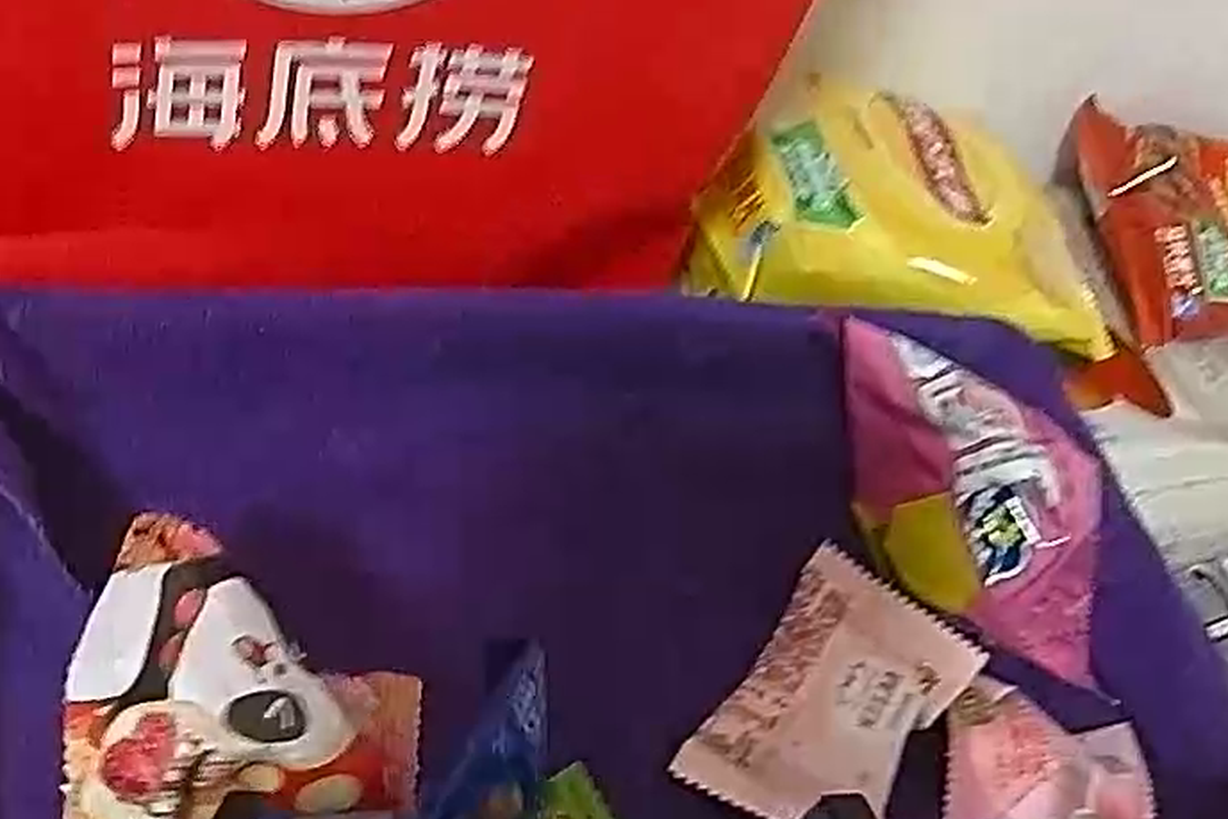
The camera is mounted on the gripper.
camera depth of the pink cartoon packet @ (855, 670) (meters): 0.262
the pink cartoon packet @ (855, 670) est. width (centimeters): 4.3
